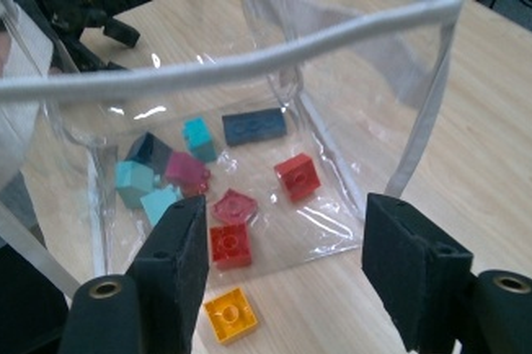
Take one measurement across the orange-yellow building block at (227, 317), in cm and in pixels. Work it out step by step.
Real size ~ 3.0 cm
Endpoints: (212, 325), (248, 307)
Apparent size = sqrt((248 - 212)**2 + (325 - 307)**2) = 40 px
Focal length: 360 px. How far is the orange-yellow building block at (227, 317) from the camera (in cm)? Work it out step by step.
Depth = focal length * real size / apparent size = 360 * 3.0 / 40 = 27.0 cm
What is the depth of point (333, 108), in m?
0.391
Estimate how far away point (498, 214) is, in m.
0.315
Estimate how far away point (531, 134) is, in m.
0.357
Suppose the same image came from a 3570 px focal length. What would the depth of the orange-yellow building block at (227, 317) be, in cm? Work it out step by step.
Depth = focal length * real size / apparent size = 3570 * 3.0 / 40 = 267.8 cm
